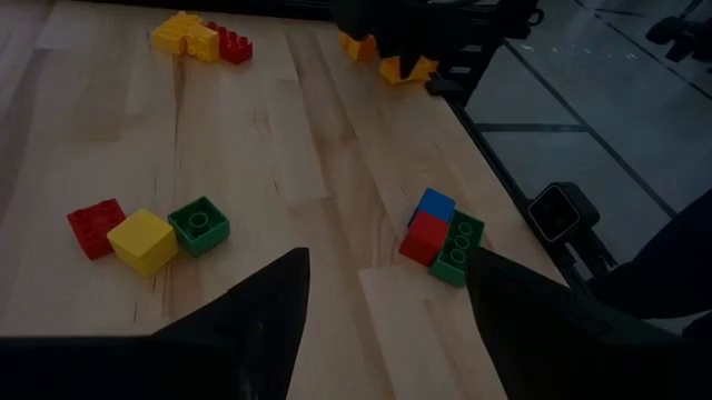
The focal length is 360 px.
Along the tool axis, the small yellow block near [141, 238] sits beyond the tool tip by 12.3 centimetres.
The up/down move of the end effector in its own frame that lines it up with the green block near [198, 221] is 5.2 centimetres down.
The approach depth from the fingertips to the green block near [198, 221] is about 15.6 centimetres.
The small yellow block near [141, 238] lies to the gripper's left.
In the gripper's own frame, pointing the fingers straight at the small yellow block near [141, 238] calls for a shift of 15.7 centimetres left and 5.0 centimetres down.
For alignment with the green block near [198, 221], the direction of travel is left.
